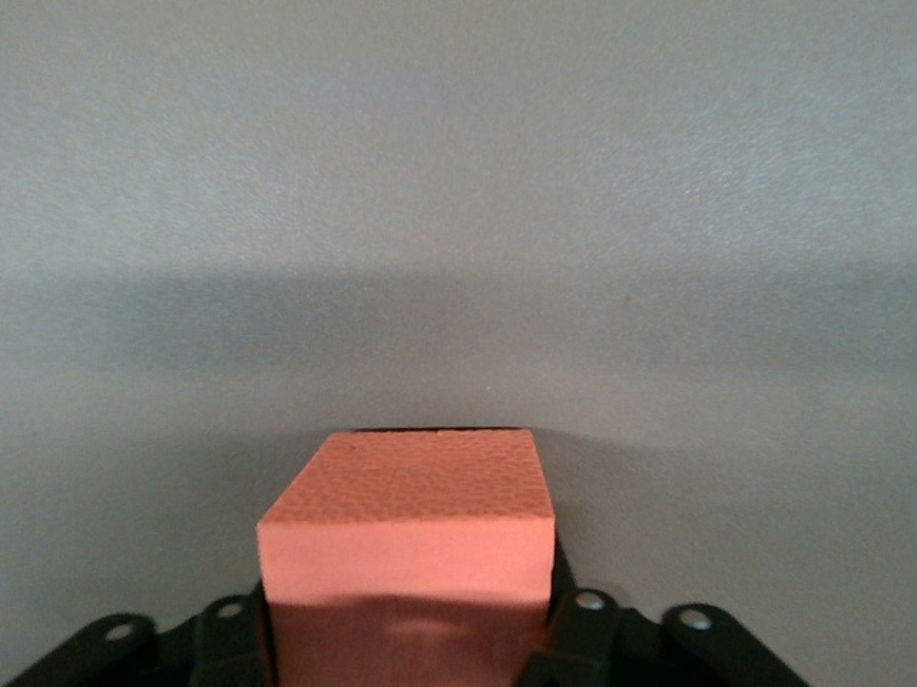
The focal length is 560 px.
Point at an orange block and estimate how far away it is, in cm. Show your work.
Pixel: (406, 547)
Edge pixels: (261, 558), (552, 558)
Span in the image = 552 - 261 = 291 px
Actual span: about 6.1 cm
Depth = focal length * actual span / span in the image = 560 * 6.1 / 291 = 11.7 cm
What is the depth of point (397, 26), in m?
0.163
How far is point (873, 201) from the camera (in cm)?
15.6
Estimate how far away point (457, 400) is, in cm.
17.9
